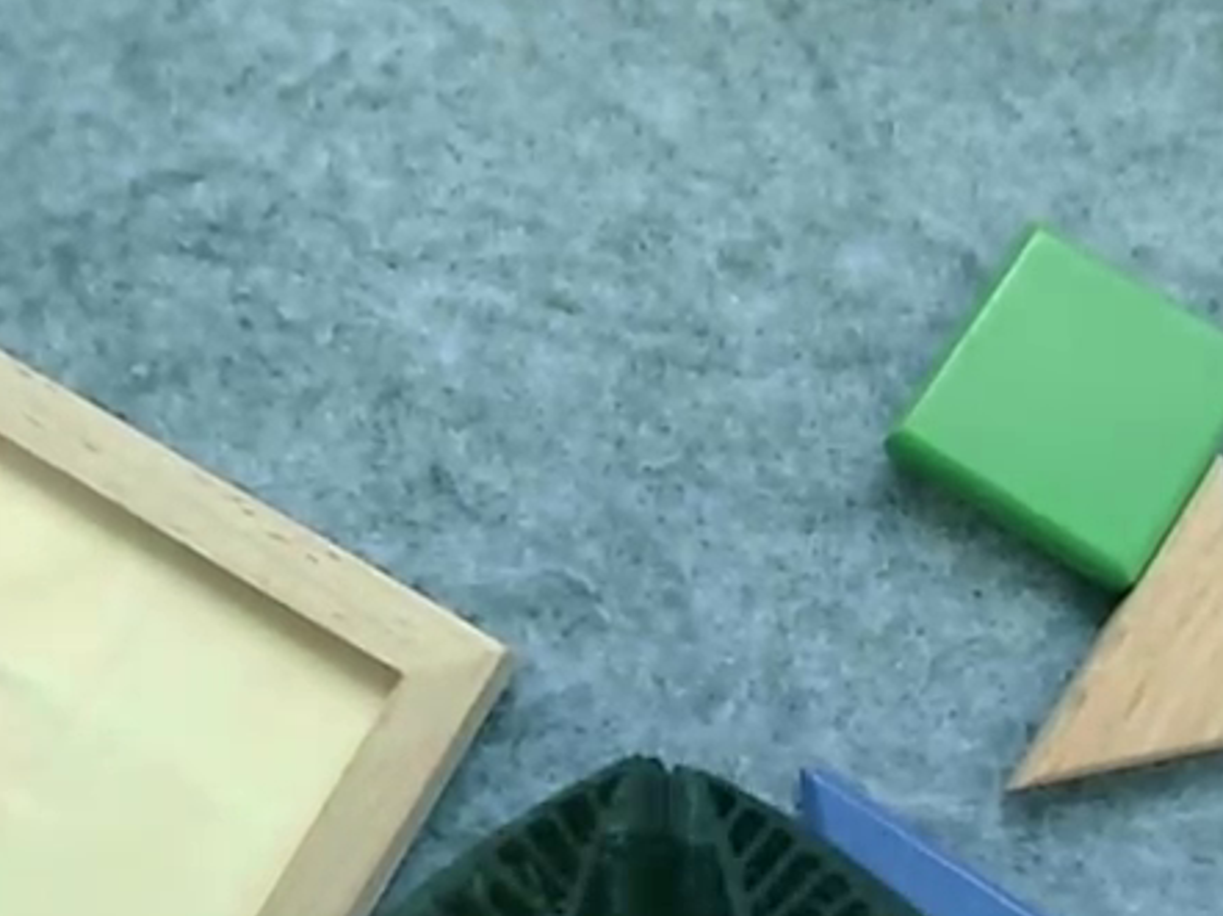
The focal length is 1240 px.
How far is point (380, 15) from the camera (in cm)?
18.2
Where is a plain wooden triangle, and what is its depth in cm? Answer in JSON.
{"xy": [1180, 676], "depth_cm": 15.0}
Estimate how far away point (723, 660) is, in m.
0.16
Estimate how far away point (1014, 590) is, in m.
0.16
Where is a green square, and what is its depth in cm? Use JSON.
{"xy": [1088, 399], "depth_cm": 15.7}
